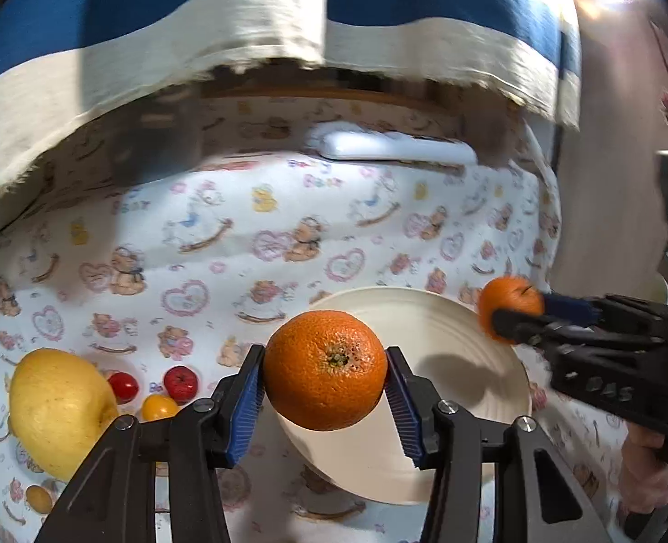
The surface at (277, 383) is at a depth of 9.3 centimetres.
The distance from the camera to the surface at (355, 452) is 14.5 centimetres.
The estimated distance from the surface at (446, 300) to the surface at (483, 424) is 19.0 centimetres.
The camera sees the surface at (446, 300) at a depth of 24.6 centimetres.
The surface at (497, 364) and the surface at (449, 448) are 18.3 centimetres apart.
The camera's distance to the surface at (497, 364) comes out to 19.8 centimetres.
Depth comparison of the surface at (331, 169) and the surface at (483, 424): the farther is the surface at (331, 169).
